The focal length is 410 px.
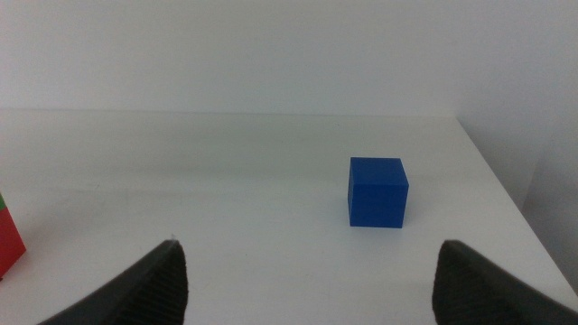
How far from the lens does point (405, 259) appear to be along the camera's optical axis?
0.362 meters

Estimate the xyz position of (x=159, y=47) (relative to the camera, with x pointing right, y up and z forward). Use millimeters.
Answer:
(-192, 169, 607)

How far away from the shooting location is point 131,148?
0.532 m

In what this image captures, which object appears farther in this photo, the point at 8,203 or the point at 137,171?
the point at 137,171

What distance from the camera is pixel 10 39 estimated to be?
613 millimetres

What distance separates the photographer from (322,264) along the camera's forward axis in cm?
35.7

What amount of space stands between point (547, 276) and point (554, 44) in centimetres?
37.8

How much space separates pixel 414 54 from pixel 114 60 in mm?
446

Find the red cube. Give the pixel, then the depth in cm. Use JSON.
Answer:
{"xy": [7, 238], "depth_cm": 34.0}

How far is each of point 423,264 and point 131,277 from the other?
1.021 ft

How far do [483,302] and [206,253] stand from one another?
0.303 metres

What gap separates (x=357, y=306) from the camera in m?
0.317

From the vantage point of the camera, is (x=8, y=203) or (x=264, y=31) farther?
(x=264, y=31)

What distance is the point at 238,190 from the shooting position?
17.84 inches

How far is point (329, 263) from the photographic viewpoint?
0.358 metres

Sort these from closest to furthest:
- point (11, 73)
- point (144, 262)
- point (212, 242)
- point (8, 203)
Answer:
1. point (144, 262)
2. point (212, 242)
3. point (8, 203)
4. point (11, 73)

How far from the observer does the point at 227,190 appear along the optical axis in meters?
0.453

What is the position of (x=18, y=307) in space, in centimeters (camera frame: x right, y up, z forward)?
(-20.7, -11.1, 31.2)
